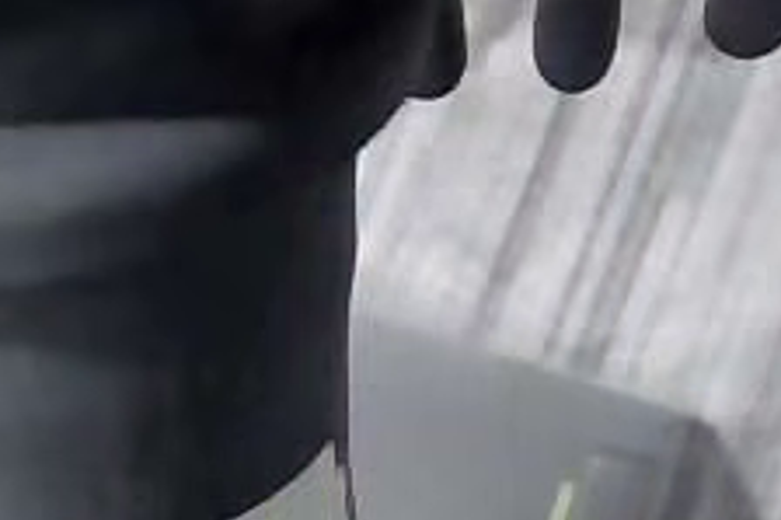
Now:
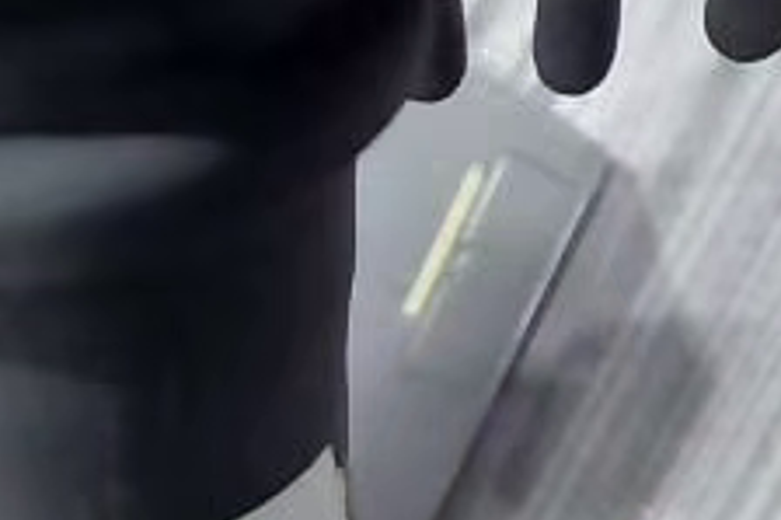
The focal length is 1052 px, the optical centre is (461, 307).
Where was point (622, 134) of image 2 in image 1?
[693, 382]
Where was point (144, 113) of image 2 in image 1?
on the gripper
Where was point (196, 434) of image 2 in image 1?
on the gripper
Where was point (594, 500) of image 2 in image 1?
out of view
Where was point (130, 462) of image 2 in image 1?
on the gripper
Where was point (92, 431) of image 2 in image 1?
on the gripper
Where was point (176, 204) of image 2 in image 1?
on the gripper
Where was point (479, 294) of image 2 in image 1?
out of view
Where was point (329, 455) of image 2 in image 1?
on the gripper
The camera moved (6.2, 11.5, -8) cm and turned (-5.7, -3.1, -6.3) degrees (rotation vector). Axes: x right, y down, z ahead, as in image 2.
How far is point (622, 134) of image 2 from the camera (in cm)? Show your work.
Same point in image 1: (693, 382)
Lens distortion: small
Without the rotation = (693, 382) rotated by (5.7, 3.1, 6.3) degrees = (748, 306)
Shift in y = 306 - 134 = 172 px
Pixels from centre = 306 - 307 = -1 px
Depth = (focal length × move down - pixels from centre × move ahead) / shift = (1052 × 11.5 - (-1) × (-8)) / 172 = (12098 - 8) / 172 = 12090 / 172 = 70.3 cm
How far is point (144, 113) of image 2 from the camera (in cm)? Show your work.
Same point in image 1: it moves with the camera, so can't triangulate
Depth ≈ 5.0 cm
